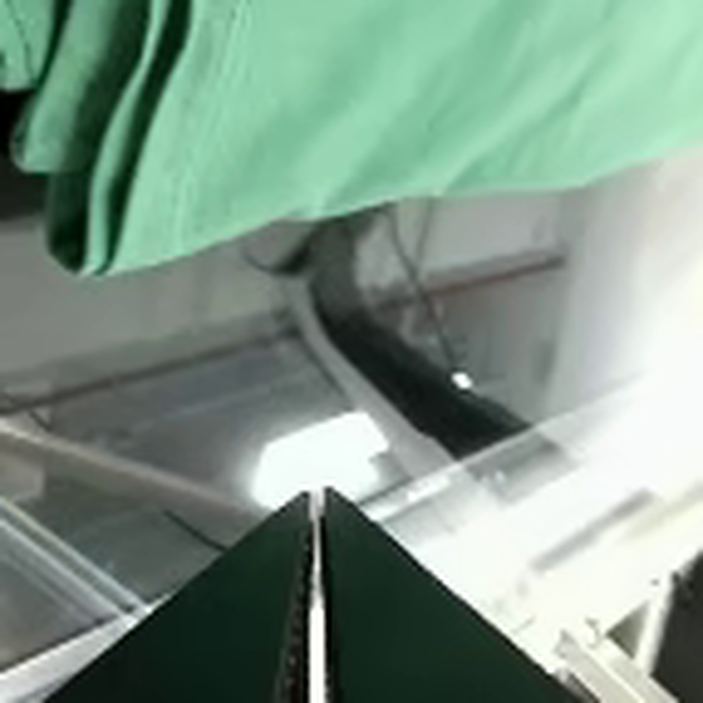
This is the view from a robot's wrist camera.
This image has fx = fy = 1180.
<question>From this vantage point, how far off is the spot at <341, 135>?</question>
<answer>0.304 m.</answer>
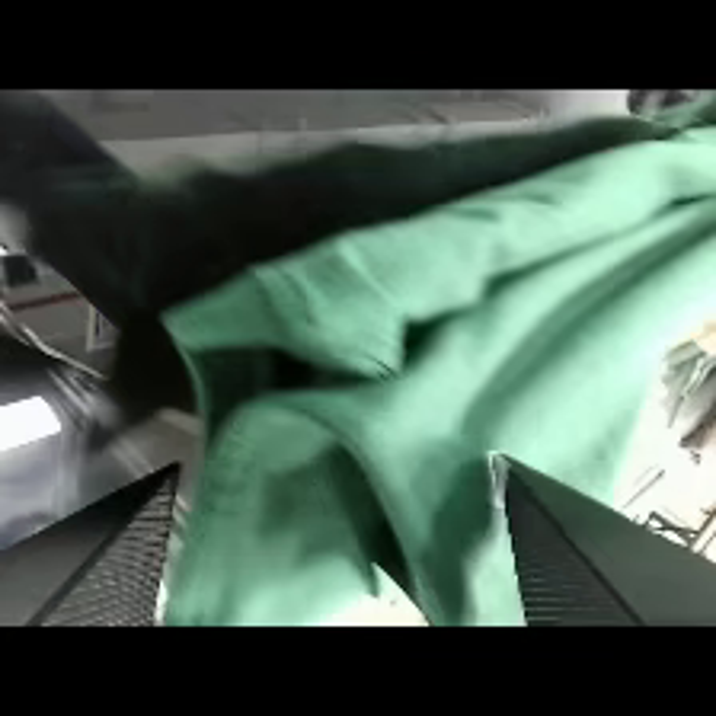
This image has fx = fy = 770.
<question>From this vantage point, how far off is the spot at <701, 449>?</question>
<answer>0.977 m.</answer>
